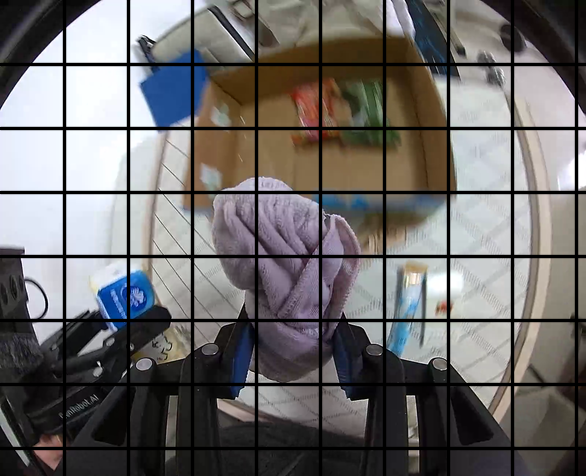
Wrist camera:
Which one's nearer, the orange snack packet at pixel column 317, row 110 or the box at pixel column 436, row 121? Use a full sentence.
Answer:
For the orange snack packet at pixel column 317, row 110 versus the box at pixel column 436, row 121, closer to the camera is the box.
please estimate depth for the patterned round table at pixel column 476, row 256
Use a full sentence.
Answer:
The picture puts the patterned round table at pixel column 476, row 256 at a depth of 0.241 metres.
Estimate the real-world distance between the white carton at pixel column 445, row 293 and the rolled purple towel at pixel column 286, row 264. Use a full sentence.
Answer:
The distance separating the white carton at pixel column 445, row 293 and the rolled purple towel at pixel column 286, row 264 is roughly 0.285 metres.
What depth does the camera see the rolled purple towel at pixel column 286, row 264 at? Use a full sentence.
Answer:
The distance between the lens and the rolled purple towel at pixel column 286, row 264 is 0.087 metres.
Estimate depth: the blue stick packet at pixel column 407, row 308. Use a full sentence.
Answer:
The depth of the blue stick packet at pixel column 407, row 308 is 0.274 metres.
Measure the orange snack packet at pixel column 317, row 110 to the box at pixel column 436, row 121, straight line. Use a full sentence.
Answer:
The segment joining the orange snack packet at pixel column 317, row 110 and the box at pixel column 436, row 121 has a length of 0.189 metres.
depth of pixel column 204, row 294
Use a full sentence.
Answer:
Relative to the camera, pixel column 204, row 294 sits at a depth of 0.428 metres.
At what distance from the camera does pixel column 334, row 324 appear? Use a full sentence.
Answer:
The z-distance from the camera to pixel column 334, row 324 is 0.096 metres.
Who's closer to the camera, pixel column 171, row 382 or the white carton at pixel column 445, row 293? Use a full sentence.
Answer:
Pixel column 171, row 382 and the white carton at pixel column 445, row 293 differ in depth, and the closer of them is pixel column 171, row 382.
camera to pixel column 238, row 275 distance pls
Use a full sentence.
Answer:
Pixel column 238, row 275 has a depth from the camera of 0.089 metres.
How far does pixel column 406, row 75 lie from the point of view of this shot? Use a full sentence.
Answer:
The camera's distance to pixel column 406, row 75 comes out to 0.252 metres.
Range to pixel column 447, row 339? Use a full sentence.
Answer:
From the viewpoint of this photo, pixel column 447, row 339 is 0.253 metres away.
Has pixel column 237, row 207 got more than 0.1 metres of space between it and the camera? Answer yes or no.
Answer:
no
